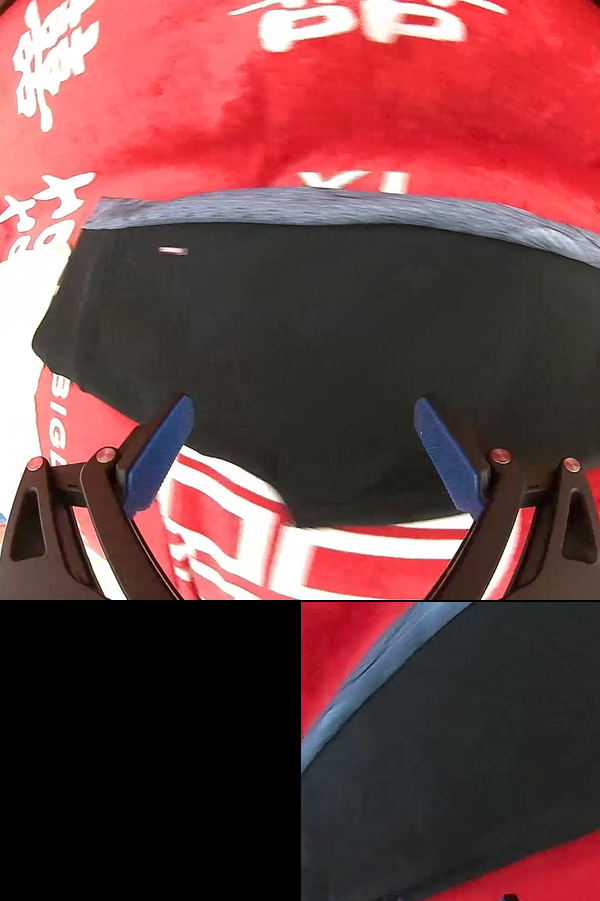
[INFO] distance camera to the pants at [564, 696]: 0.144 m
[INFO] the spot at pixel [317, 683] depth estimate: 0.355 m
[INFO] camera depth of the spot at pixel [576, 889]: 0.131 m
[INFO] the spot at pixel [503, 622] camera distance: 0.172 m
